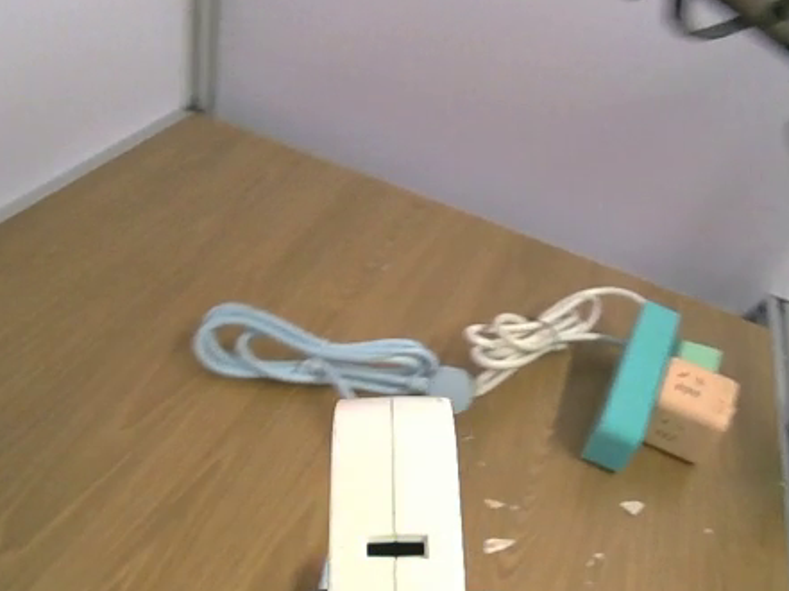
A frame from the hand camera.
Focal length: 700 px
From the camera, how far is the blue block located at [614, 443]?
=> 20.5 in
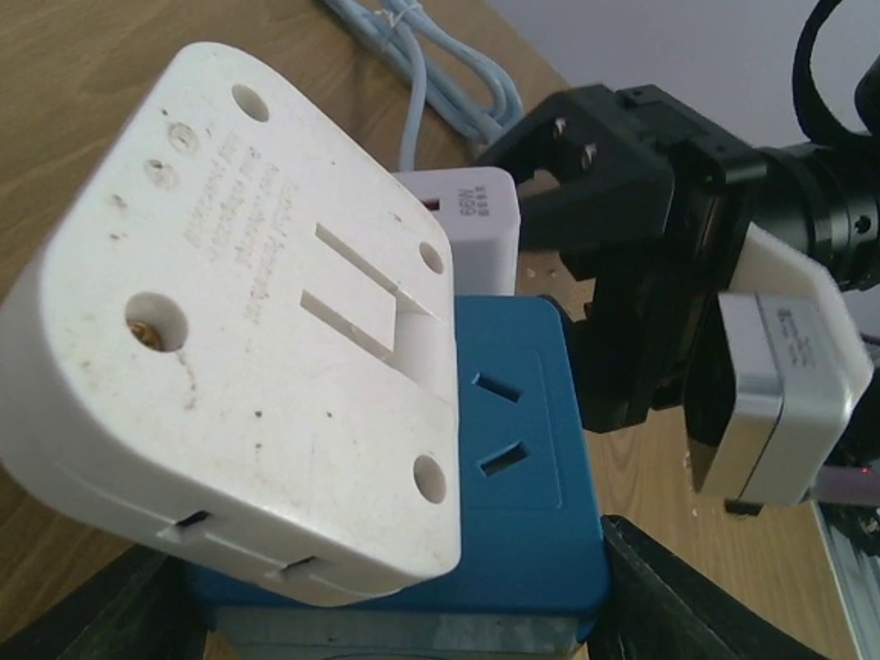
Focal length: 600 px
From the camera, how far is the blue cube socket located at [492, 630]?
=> 3.1 in
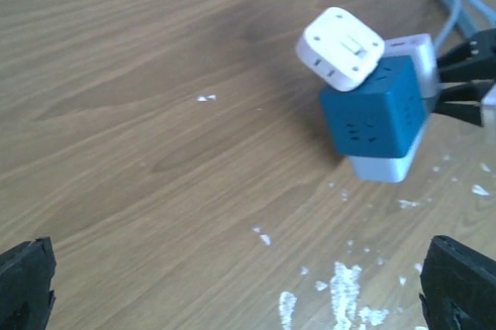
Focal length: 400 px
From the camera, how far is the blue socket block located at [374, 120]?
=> 11.5 in
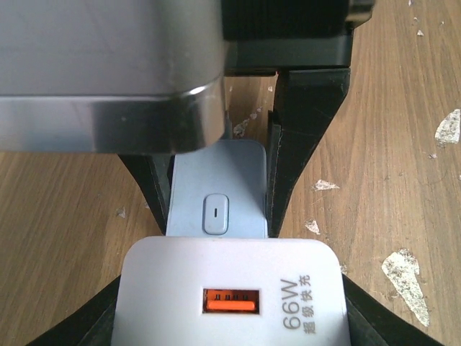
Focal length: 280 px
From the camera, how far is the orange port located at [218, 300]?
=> 2.7 in
